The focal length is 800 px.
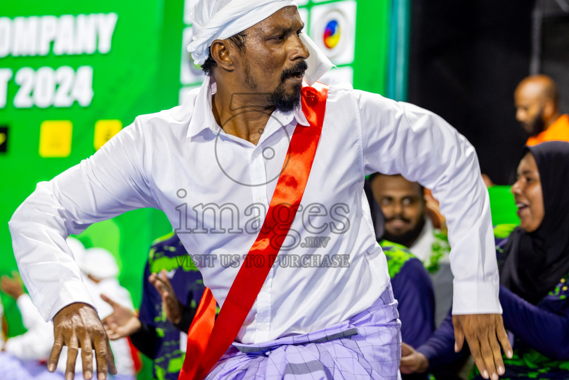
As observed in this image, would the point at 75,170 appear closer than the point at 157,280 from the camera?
Yes

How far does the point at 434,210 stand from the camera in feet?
10.8

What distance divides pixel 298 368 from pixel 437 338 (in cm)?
112

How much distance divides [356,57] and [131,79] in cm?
186

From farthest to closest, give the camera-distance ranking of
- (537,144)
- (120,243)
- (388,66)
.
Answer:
(120,243) → (388,66) → (537,144)

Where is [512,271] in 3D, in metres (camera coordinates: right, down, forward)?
(0.74, 0.26, 2.62)

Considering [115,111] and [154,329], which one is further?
[115,111]

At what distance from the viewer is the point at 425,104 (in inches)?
188

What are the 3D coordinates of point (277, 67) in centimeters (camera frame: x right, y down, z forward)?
(-1, -25, 162)

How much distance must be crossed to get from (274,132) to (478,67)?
13.1 ft

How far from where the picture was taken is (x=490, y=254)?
62.2 inches

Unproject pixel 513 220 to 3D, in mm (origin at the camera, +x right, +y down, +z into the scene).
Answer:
(965, 128, 3409)

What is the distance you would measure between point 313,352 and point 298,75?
21.6 inches

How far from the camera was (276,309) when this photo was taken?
156 cm

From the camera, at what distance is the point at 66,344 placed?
1464 millimetres

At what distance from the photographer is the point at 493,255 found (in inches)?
62.1

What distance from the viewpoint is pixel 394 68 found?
450cm

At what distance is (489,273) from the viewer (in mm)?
1564

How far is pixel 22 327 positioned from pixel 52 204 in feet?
14.5

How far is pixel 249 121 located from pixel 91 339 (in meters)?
0.54

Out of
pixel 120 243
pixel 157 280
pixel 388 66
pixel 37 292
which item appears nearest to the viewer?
pixel 37 292

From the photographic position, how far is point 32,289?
1.54 metres

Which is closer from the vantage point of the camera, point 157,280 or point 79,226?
point 79,226
